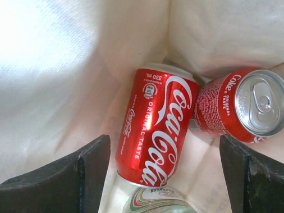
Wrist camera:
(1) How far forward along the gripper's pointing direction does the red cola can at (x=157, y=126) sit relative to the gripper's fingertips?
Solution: Approximately 3.8 cm
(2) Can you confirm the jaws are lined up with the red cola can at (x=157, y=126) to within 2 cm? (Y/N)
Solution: N
